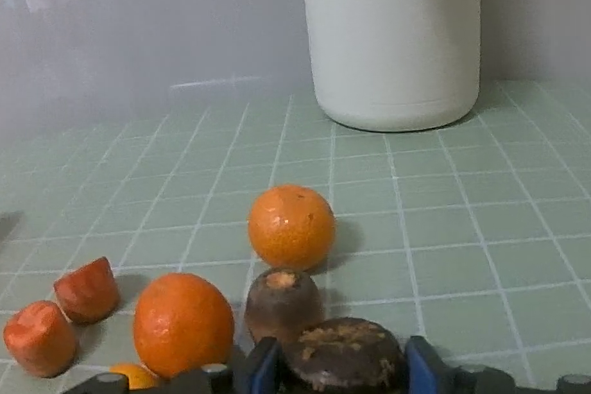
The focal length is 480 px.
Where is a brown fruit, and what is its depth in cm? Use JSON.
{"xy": [285, 302], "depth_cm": 16.4}
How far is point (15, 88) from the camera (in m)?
0.423
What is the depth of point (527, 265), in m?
0.202
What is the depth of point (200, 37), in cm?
40.1
